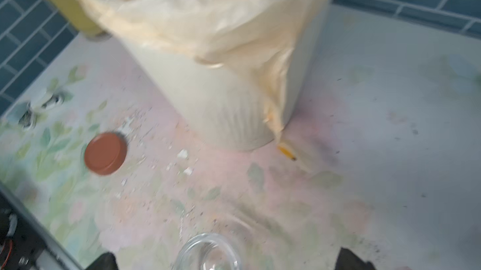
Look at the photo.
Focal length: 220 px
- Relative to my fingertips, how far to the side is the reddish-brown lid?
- left 9.1in
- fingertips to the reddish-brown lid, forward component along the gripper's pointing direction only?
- roughly 12.4in
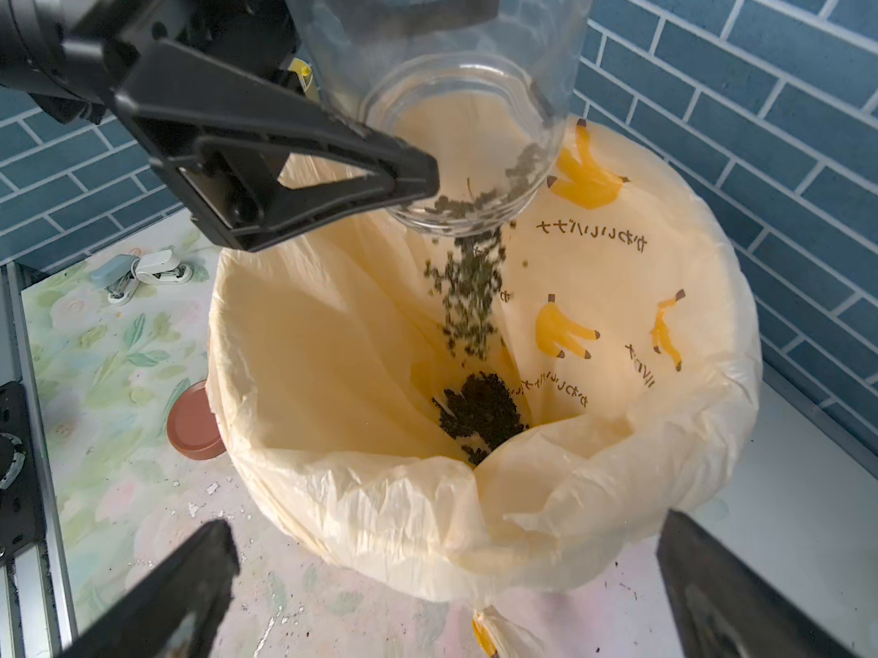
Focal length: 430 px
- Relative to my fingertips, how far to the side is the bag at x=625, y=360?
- right 5.8in
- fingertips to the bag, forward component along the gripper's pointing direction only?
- roughly 8.4in
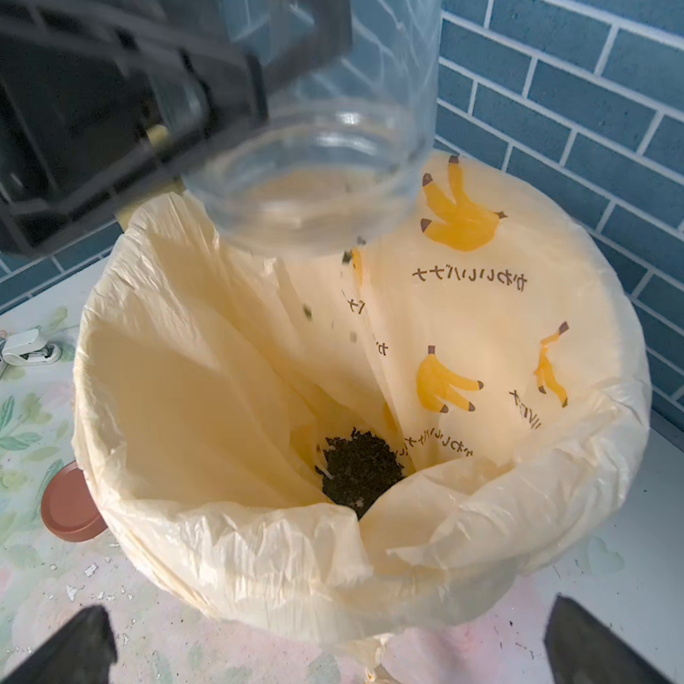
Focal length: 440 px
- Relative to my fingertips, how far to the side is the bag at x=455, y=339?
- right 4.1in
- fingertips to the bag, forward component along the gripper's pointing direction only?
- roughly 9.8in
